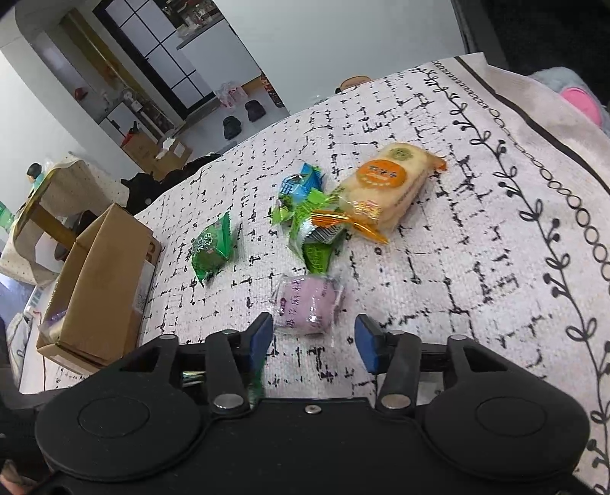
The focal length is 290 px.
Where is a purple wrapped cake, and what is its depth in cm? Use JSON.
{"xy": [309, 306], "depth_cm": 17.8}
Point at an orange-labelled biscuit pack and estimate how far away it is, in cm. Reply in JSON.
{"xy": [385, 186], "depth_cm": 16.7}
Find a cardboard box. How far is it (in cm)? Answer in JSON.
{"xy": [99, 281], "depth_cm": 25.6}
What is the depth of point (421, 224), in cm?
18.6
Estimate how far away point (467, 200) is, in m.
0.17
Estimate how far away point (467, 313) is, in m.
0.14
